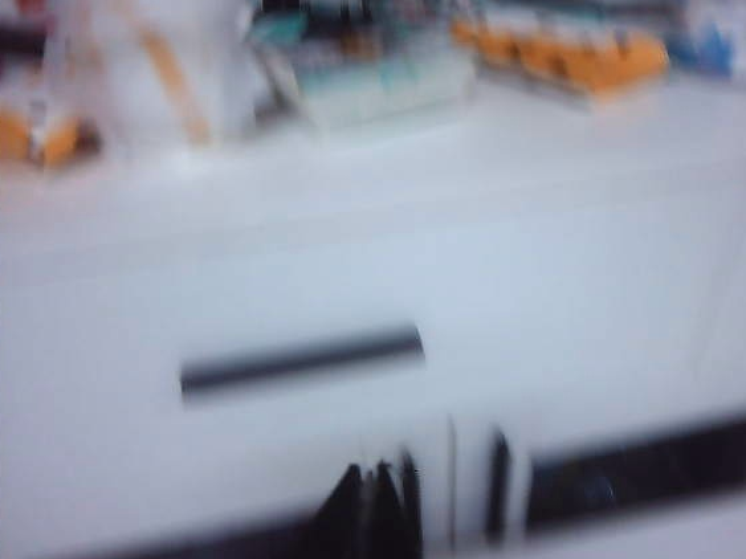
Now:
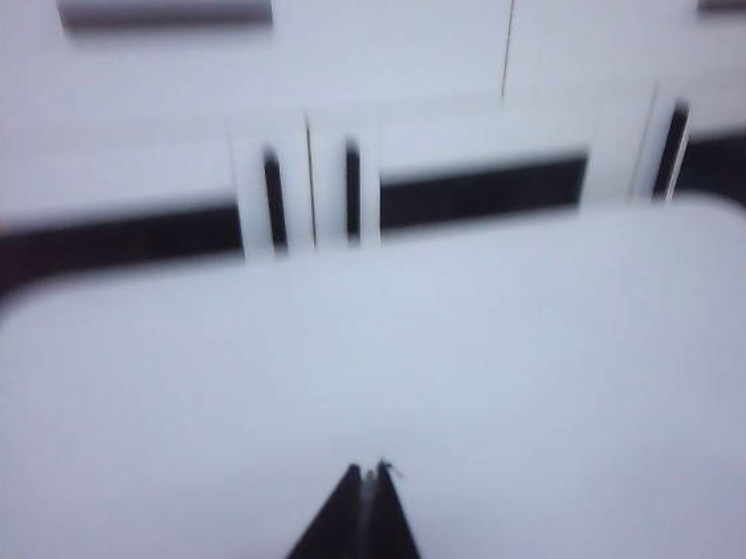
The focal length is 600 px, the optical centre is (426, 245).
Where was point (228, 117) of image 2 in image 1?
[363, 431]
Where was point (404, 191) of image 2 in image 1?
[555, 464]
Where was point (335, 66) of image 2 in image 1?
[489, 373]
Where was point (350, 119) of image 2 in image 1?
[500, 414]
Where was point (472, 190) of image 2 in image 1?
[636, 454]
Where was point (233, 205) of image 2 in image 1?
hidden
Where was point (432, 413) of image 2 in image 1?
out of view
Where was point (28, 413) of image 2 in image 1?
out of view
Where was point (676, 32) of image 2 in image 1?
out of view
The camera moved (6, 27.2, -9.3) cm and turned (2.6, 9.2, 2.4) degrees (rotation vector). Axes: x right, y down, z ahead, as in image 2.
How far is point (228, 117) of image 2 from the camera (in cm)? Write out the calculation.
Same point in image 1: (363, 431)
Lens distortion: small
With the camera's turn undone = (363, 431) rotated by (-2.6, -9.2, -2.4) degrees = (270, 472)
Shift in y = 472 - 117 = 355 px
Pixels from centre = 472 - 245 = 227 px
Depth = (focal length * move down - pixels from centre * move ahead) / shift = (600 * 27.2 - 227 * (-9.3)) / 355 = (16320 - (-2111.1)) / 355 = 18431.1 / 355 = 51.9 cm
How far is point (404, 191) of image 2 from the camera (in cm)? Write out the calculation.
Same point in image 1: (555, 464)
Lens distortion: small
With the camera's turn undone = (555, 464) rotated by (-2.6, -9.2, -2.4) degrees = (468, 486)
Shift in y = 486 - 191 = 295 px
Pixels from centre = 486 - 245 = 241 px
Depth = (focal length * move down - pixels from centre * move ahead) / shift = (600 * 27.2 - 241 * (-9.3)) / 295 = (16320 - (-2241.3)) / 295 = 18561.3 / 295 = 62.9 cm
